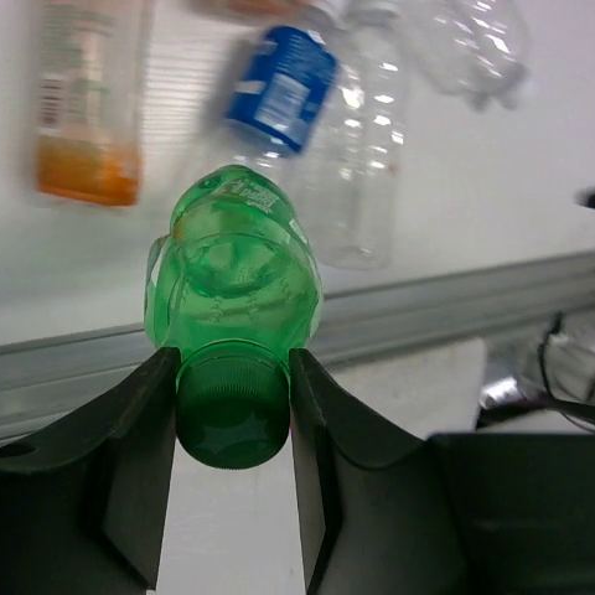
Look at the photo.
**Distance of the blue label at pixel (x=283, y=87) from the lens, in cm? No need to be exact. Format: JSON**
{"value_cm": 31}

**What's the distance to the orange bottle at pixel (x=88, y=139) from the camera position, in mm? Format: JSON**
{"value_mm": 274}

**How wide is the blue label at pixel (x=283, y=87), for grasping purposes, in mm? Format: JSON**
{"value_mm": 54}

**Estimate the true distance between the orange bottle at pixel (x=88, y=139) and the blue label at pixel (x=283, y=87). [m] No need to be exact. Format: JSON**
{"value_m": 0.13}

